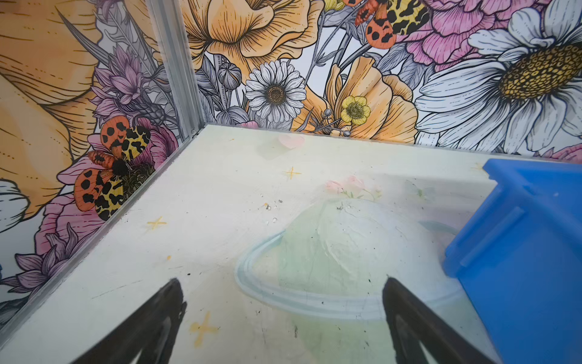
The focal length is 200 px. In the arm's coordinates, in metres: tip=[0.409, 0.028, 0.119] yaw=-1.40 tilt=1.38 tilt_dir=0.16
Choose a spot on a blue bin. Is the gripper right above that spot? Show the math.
Blue bin: at (514, 254)
Where the gripper would land: (279, 363)
Offset right in the picture ~ 0.174 m
Offset up in the picture ~ 0.041 m
Picture right, in the arm's axes = (cos(yaw), sin(yaw)) = (cos(-1.40), sin(-1.40)) = (0.170, -0.985)
Picture up, in the arm's axes = (-sin(yaw), cos(yaw)) = (0.985, 0.170)
Move = offset right * picture right + offset up * picture up = 0.174 * (0.170, -0.985) + 0.041 * (0.985, 0.170) = (0.070, -0.164) m
New position = tip + move = (0.409, 0.028) + (0.070, -0.164) = (0.479, -0.136) m
Length of the move = sqrt(0.070**2 + (-0.164)**2) = 0.178 m
Lined up (within 0.02 m)? 0.178 >= 0.02, so no
